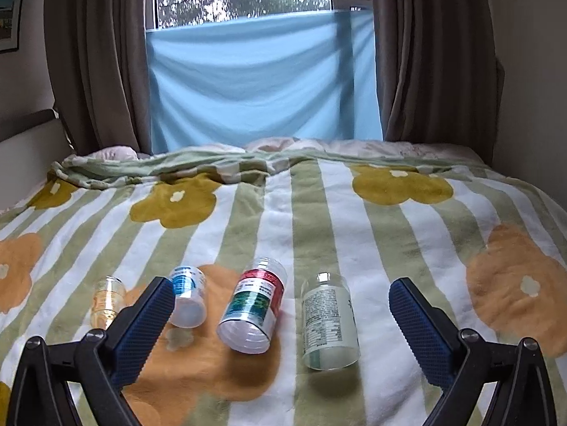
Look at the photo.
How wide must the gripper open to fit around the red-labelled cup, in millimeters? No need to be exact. 59mm.
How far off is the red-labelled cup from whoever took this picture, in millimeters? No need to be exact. 265mm.
